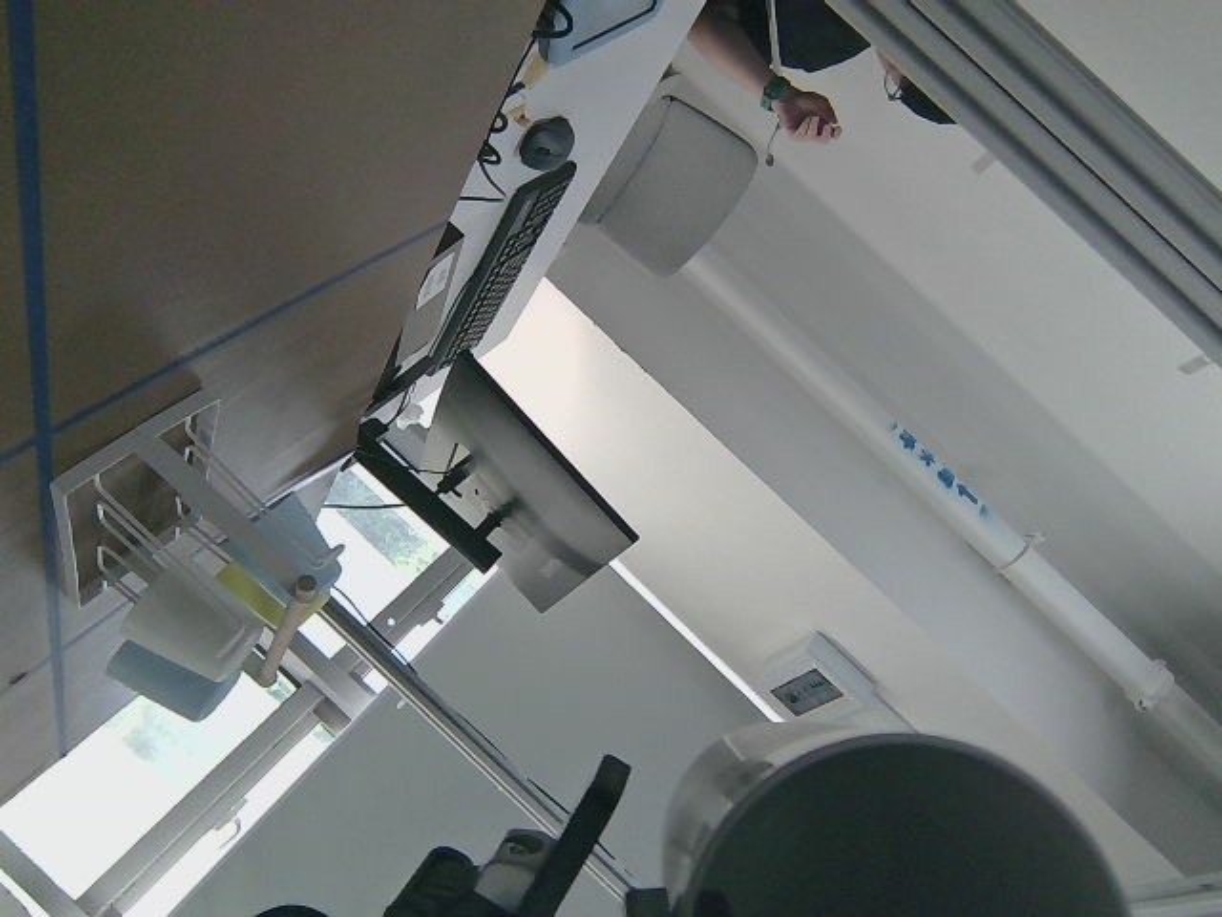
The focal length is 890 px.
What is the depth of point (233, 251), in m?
0.569
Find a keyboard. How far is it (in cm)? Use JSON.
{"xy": [524, 220], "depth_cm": 130.4}
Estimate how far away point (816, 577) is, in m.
2.553
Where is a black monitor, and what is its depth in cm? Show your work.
Position in the image: (510, 497)
Edge pixels: (431, 424), (582, 581)
Apparent size = √((582 - 431)² + (581 - 424)²) = 218 px
Physical size ≈ 30.8 cm
Depth = focal length · physical size / apparent size = 890 · 30.8 / 218 = 125.7 cm
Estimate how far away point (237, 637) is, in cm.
67.5
